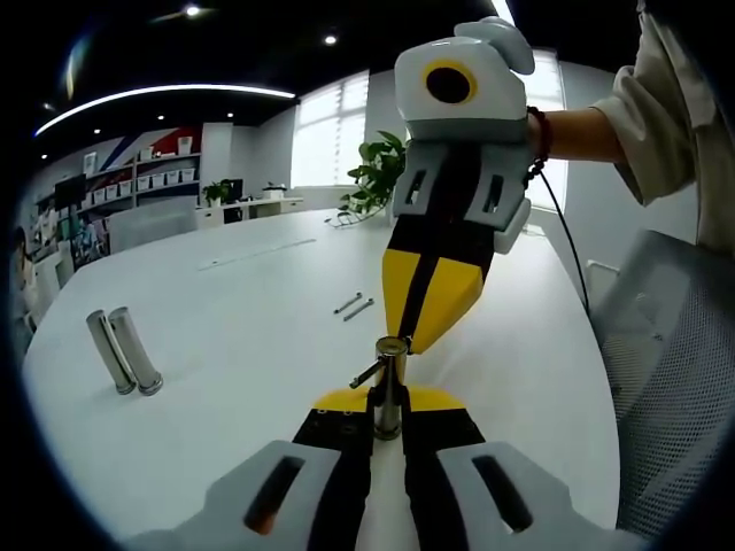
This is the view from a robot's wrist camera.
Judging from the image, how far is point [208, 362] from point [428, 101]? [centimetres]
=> roughly 23.7 cm
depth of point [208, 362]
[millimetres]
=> That's 152 mm.
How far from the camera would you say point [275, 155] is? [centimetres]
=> It's about 396.0 cm away.
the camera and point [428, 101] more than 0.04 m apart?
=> Yes
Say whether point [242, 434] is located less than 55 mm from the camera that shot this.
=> No
